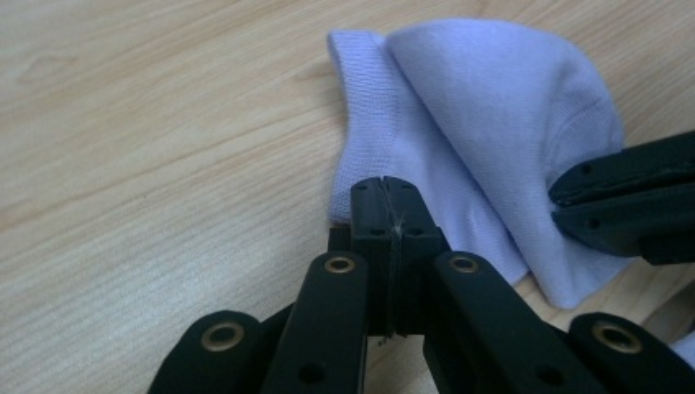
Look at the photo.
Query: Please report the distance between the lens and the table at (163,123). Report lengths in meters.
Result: 0.128 meters
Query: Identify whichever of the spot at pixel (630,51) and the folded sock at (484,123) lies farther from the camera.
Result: the spot at pixel (630,51)
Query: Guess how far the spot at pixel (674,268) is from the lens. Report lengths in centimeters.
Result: 11.1 centimeters
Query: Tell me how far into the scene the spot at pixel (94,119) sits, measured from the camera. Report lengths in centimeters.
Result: 12.8 centimeters
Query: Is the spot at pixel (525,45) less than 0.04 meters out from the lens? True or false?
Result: false
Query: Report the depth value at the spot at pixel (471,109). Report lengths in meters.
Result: 0.103 meters
